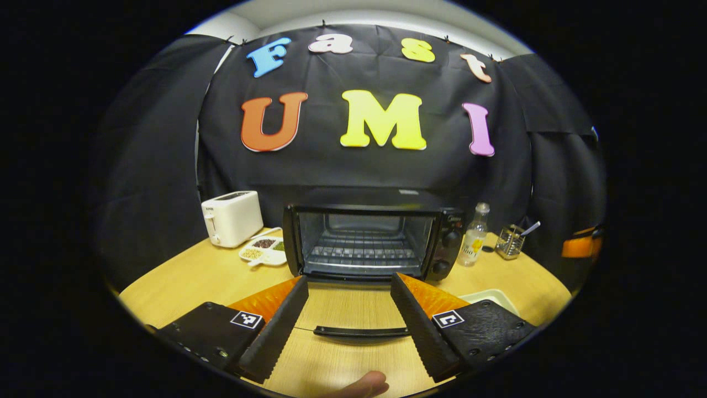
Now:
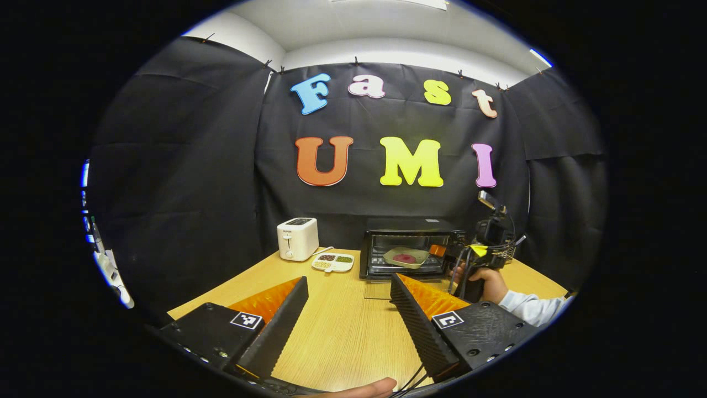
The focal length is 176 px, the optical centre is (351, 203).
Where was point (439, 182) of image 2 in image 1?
[421, 144]
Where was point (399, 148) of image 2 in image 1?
[367, 103]
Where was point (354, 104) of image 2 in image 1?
[314, 60]
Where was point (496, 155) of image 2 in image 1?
[493, 120]
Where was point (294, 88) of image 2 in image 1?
[250, 55]
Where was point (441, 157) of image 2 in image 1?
[423, 115]
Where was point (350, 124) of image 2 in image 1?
[306, 80]
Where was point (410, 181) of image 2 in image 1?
[380, 141]
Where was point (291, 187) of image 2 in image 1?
[233, 155]
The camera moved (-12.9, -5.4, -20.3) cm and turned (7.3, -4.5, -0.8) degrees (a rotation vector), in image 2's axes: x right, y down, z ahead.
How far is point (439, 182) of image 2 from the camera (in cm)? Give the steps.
Match in image 1: (421, 144)
Lens distortion: too large to triangulate
Depth by eye ≈ 82.6 cm
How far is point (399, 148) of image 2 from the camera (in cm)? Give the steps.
Match in image 1: (367, 103)
Lens distortion: too large to triangulate
Depth by eye ≈ 84.1 cm
